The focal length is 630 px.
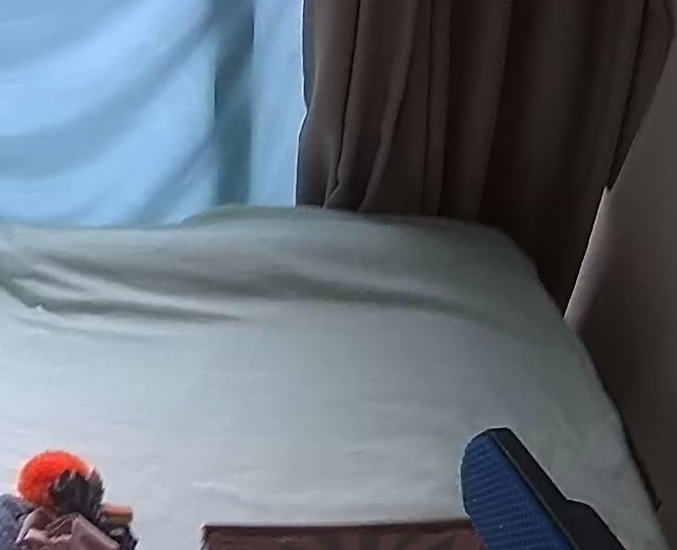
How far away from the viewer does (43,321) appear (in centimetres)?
76.6

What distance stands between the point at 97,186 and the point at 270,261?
19.78 inches

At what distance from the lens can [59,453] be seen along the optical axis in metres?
0.56

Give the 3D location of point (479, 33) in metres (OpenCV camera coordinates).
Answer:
(0.234, -0.368, 0.914)

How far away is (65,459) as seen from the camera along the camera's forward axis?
548 millimetres

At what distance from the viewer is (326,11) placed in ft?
2.72

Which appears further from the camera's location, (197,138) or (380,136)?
(197,138)

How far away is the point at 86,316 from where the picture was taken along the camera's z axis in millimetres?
781

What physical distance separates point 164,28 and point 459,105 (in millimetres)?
522

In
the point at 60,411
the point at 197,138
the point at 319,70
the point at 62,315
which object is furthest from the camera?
the point at 197,138

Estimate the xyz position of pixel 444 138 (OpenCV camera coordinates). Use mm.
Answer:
(180, -222, 1017)

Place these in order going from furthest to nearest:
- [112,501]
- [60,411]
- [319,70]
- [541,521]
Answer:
[319,70]
[60,411]
[112,501]
[541,521]

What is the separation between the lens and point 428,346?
0.81 metres

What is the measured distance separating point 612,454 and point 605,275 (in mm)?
435

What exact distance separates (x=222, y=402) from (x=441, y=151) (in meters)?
0.57

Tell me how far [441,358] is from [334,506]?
0.26 metres

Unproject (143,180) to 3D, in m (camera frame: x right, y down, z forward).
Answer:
(-0.377, -0.186, 1.171)

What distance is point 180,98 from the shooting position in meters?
1.09

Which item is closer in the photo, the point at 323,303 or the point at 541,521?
the point at 541,521

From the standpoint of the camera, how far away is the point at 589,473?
0.65m

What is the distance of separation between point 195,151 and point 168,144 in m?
0.05

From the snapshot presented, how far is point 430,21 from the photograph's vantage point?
0.87 m

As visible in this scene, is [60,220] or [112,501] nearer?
[112,501]
